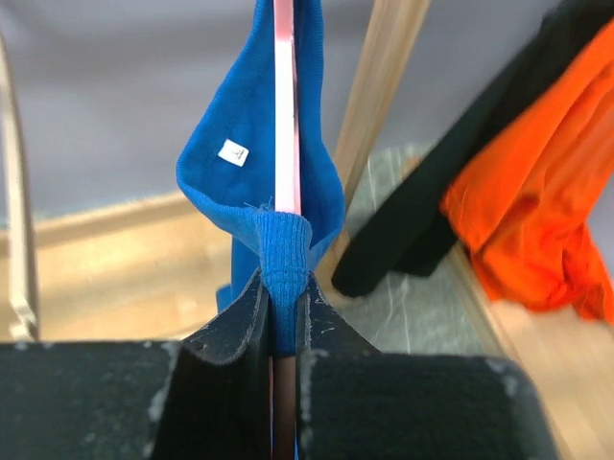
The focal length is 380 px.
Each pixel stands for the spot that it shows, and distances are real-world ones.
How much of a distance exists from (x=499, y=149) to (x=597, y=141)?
212 millimetres

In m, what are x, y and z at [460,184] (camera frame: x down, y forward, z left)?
(-0.050, 0.393, -0.162)

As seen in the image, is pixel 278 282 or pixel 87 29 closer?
pixel 278 282

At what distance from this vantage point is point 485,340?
56.6cm

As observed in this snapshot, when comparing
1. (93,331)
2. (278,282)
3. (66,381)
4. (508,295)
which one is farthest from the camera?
(508,295)

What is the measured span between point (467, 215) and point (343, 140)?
0.157m

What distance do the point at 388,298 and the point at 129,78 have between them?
1.575 ft

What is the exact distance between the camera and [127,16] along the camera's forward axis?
0.397m

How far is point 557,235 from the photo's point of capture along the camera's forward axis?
60.5cm

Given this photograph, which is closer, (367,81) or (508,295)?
(367,81)

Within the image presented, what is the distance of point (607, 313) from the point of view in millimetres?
584

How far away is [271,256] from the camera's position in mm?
117

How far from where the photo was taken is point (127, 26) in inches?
15.97

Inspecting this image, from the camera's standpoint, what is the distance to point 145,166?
59.7 centimetres

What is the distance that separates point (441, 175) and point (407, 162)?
1.095 feet

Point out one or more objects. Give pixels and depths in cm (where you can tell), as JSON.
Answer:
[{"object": "white label", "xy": [232, 151], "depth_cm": 21.0}, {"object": "hanger", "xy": [285, 96]}]

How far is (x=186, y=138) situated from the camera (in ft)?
1.879

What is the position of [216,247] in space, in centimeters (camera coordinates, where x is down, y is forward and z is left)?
(2.5, 60.6, 14.4)
